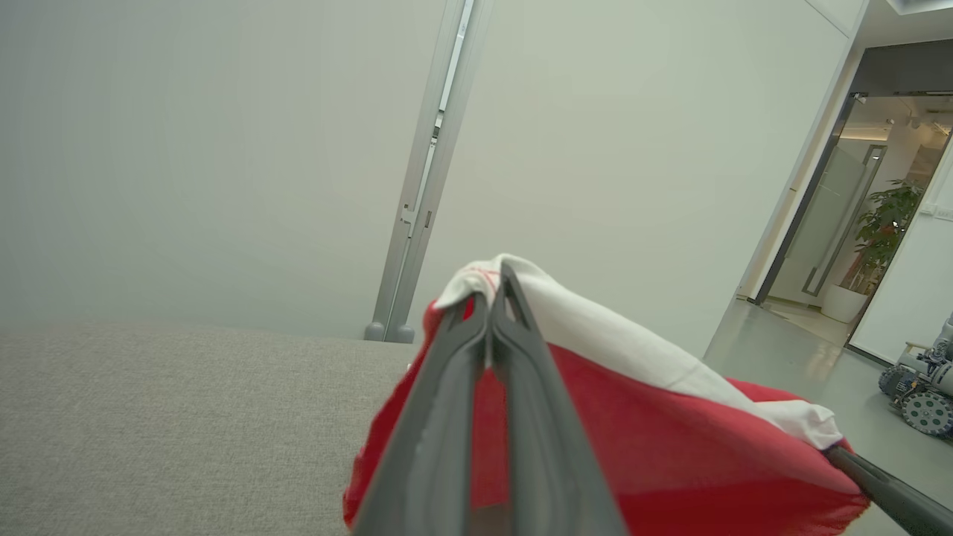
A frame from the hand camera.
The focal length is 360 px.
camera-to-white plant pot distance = 3588 millimetres
